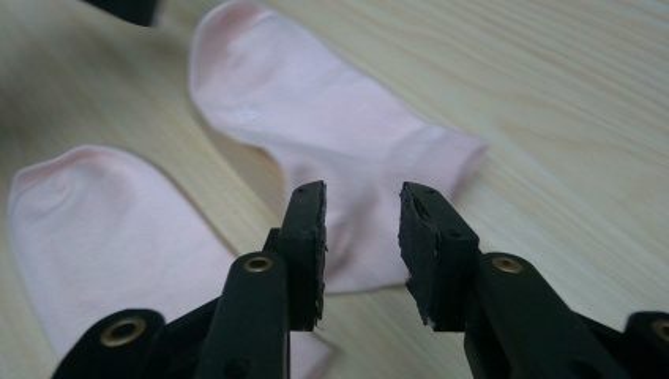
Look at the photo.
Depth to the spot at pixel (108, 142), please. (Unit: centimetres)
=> I'd say 18.1 cm.
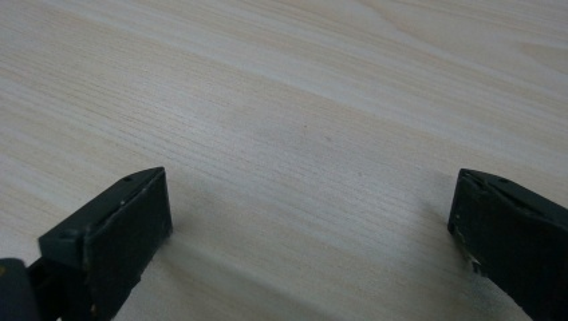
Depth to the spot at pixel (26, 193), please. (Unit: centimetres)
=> I'd say 10.3 cm.
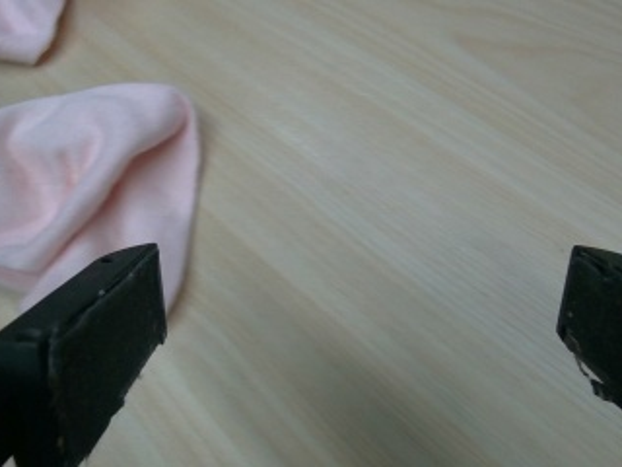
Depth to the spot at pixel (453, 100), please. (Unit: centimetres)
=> I'd say 17.7 cm.
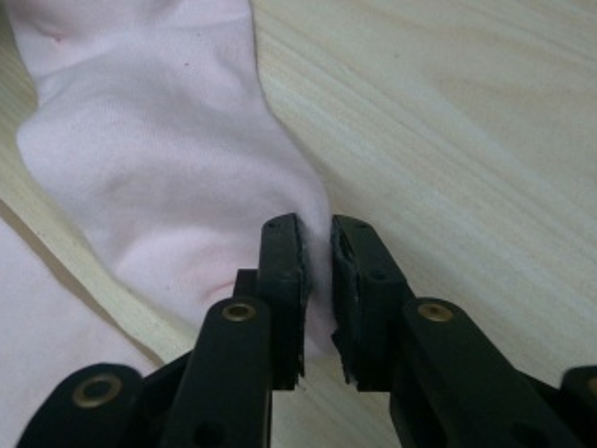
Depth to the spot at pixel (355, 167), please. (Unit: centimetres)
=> I'd say 13.4 cm.
